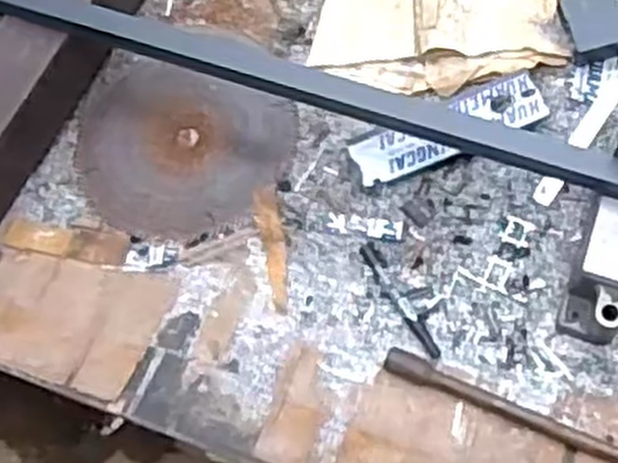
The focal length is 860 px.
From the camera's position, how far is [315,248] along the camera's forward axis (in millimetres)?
893

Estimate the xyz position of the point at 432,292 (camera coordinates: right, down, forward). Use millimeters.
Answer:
(122, 60, 851)

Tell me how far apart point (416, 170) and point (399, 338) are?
176mm

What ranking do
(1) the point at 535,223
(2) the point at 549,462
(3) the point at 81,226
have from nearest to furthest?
1. (2) the point at 549,462
2. (1) the point at 535,223
3. (3) the point at 81,226

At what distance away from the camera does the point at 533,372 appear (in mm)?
807

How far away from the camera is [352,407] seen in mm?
824

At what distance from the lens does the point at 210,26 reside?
102.2 cm

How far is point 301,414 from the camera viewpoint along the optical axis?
827 millimetres

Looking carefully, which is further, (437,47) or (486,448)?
(437,47)

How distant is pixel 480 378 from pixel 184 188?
1.225ft

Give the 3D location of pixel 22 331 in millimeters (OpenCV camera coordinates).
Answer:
(-276, 94, 900)

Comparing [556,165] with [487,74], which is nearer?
[556,165]

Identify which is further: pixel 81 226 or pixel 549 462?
pixel 81 226

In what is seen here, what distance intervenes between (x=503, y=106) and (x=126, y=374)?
45.4 cm

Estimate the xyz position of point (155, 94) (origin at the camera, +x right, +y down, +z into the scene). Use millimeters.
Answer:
(-172, -157, 991)

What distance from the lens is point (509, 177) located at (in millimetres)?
880

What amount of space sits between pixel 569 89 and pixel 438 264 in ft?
0.795

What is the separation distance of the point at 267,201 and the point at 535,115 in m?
0.296

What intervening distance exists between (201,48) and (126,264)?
236 millimetres

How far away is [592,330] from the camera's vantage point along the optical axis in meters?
0.775

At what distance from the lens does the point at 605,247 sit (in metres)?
0.759

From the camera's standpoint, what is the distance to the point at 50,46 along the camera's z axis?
92.6 cm

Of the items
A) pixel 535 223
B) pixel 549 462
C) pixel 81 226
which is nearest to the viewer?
pixel 549 462
